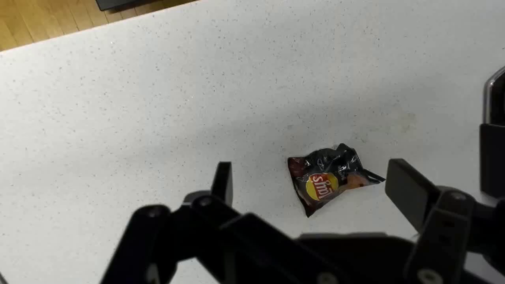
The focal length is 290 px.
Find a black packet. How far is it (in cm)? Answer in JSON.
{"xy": [328, 172], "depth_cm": 53.5}
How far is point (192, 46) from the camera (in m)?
0.442
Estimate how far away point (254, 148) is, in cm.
50.7
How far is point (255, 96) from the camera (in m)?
0.481
